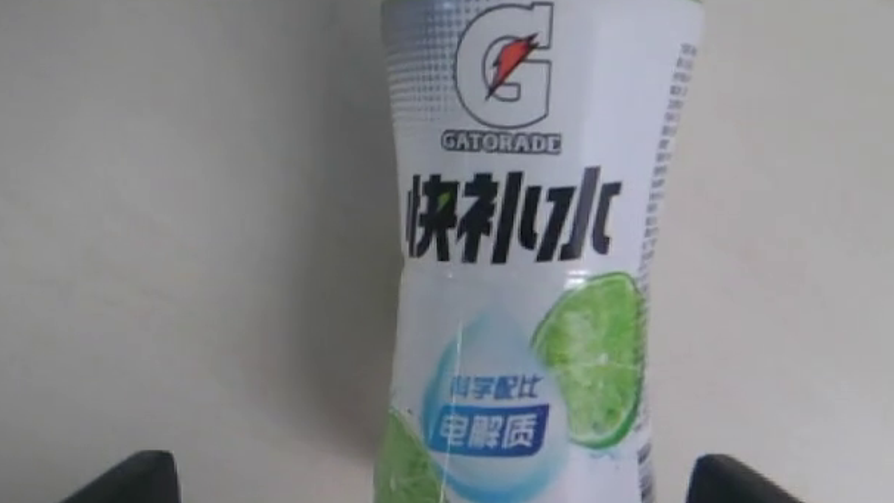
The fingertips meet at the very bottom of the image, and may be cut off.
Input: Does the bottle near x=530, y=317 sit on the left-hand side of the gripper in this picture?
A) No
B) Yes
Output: A) No
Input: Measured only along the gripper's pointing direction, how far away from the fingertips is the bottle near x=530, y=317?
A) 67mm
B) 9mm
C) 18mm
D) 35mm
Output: D) 35mm
